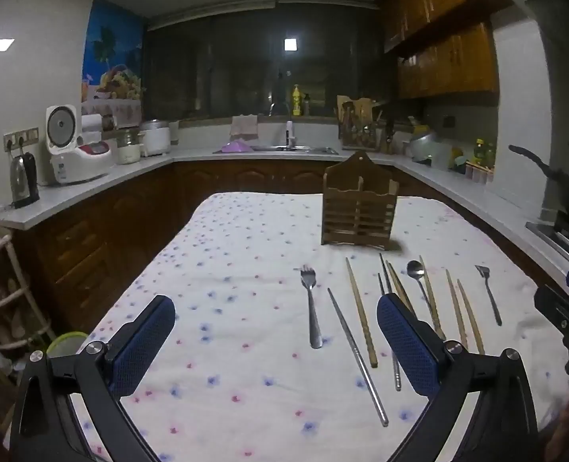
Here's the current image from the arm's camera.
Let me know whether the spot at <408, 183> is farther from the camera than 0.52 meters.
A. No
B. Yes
B
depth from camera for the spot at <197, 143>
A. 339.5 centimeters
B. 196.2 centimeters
B
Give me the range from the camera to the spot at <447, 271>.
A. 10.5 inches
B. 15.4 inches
B
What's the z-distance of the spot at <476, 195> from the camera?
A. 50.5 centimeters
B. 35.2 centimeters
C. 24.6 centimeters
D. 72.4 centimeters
D
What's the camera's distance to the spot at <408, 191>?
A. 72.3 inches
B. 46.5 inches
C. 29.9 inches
B
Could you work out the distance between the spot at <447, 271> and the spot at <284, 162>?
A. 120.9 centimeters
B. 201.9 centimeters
A
